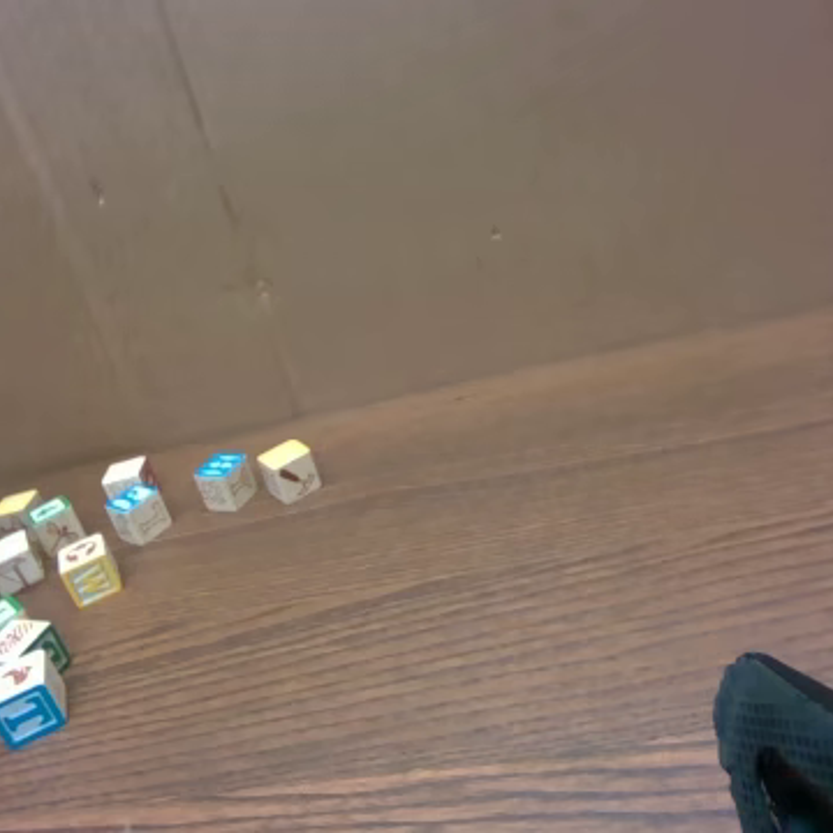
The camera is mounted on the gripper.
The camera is 25.4 centimeters above the table.
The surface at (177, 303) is 12.2 centimeters above the table.
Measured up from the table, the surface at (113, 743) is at 0.0 centimeters.
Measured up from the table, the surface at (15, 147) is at 27.4 centimeters.
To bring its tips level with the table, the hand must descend 18.6 centimeters.
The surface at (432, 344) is 3.8 centimeters above the table.
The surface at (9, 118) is 29.4 centimeters above the table.
